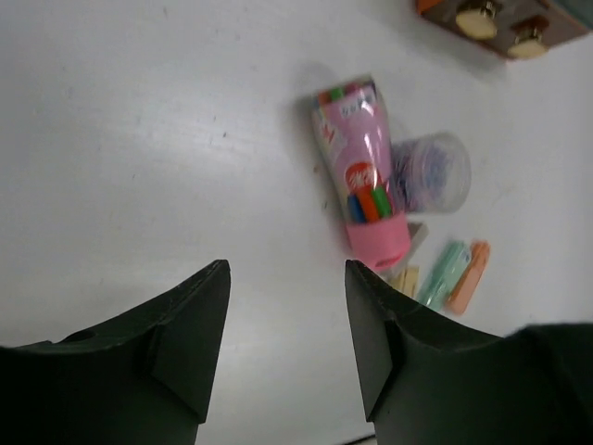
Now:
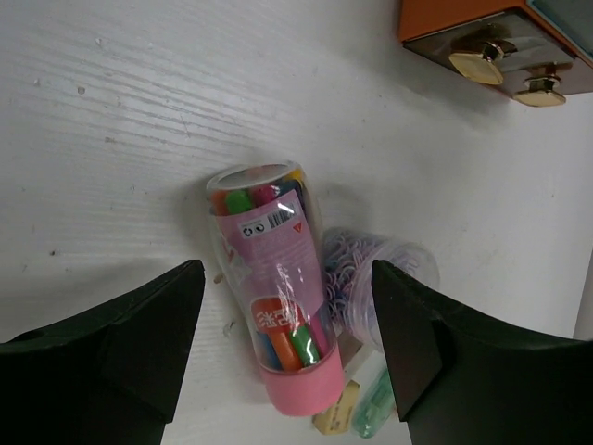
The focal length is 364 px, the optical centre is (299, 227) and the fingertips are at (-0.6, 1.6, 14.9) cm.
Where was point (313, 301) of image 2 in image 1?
[386, 170]
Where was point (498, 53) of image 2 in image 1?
[490, 12]
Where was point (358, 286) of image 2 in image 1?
[414, 164]
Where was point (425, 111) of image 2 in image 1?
[441, 64]
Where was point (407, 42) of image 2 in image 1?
[424, 13]
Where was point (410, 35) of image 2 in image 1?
[426, 6]
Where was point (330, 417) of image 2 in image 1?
[400, 285]
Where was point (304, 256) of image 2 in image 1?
[380, 133]
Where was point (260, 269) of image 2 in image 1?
[353, 139]
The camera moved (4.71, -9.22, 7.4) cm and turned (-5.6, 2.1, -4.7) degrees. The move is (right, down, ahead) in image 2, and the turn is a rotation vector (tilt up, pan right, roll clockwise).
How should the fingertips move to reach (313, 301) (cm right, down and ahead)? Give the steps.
Same point in image 1: (386, 170)
Lens distortion: small
Without the rotation = (386, 170) rotated by (5.6, -2.1, 4.7) degrees = (379, 140)
Shift in y = 140 - 301 = -161 px
Pixels from centre = 140 - 227 = -87 px
Depth = (focal length * move down - pixels from centre * move ahead) / shift = (364 * (-9.22) - (-87) * 7.4) / (-161) = (-3356.08 - (-643.8)) / (-161) = -2712.28 / (-161) = 16.8 cm
Right of the camera = (x - centre x) * depth / focal length = (313 - 299) * 16.8 / 364 = 0.6 cm
Down from the camera = (y - centre y) * depth / focal length = (301 - 227) * 16.8 / 364 = 3.4 cm
From the fingertips = (right, down, depth) - fingertips = (0.6, 3.4, 16.8) - (-0.6, 1.6, 14.9) = (1.2, 1.8, 1.9) cm
Between the fingers? no
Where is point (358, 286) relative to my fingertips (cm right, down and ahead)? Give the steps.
Same point in image 1: (414, 164)
Lens distortion: small
Without the rotation = (414, 164) rotated by (5.6, -2.1, 4.7) degrees = (408, 137)
Shift in y = 137 - 286 = -149 px
Pixels from centre = 137 - 227 = -90 px
Depth = (focal length * move down - pixels from centre * move ahead) / shift = (364 * (-9.22) - (-90) * 7.4) / (-149) = (-3356.08 - (-666)) / (-149) = -2690.08 / (-149) = 18.1 cm
Right of the camera = (x - centre x) * depth / focal length = (358 - 299) * 18.1 / 364 = 2.9 cm
Down from the camera = (y - centre y) * depth / focal length = (286 - 227) * 18.1 / 364 = 2.9 cm
From the fingertips = (right, down, depth) - fingertips = (2.9, 2.9, 18.1) - (-0.6, 1.6, 14.9) = (3.5, 1.3, 3.2) cm
Between the fingers? no
